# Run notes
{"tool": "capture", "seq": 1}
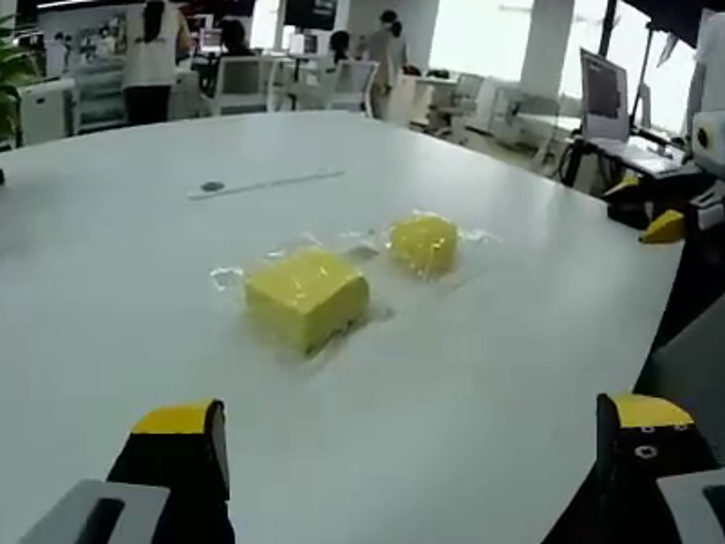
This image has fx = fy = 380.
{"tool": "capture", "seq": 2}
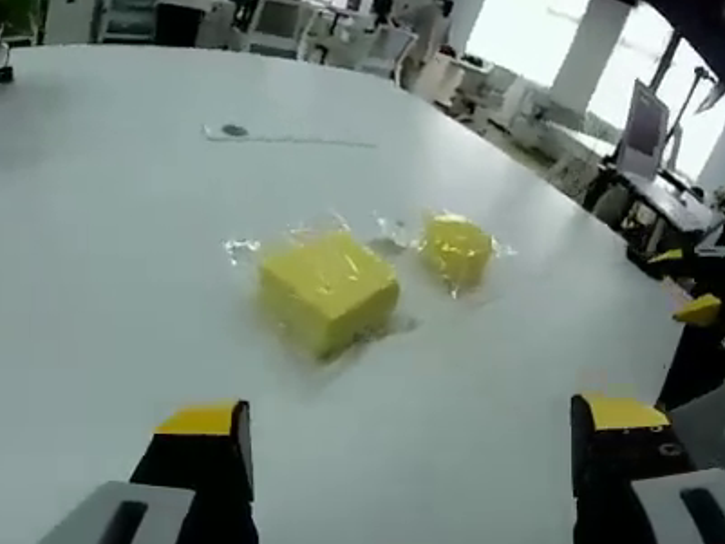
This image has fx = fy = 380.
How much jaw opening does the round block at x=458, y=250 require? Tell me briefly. Edge to edge, the round block at x=458, y=250 spans 7.4 centimeters.
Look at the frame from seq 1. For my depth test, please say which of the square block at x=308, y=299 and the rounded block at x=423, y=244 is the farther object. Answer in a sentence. Of the two, the square block at x=308, y=299 and the rounded block at x=423, y=244, the farther is the rounded block.
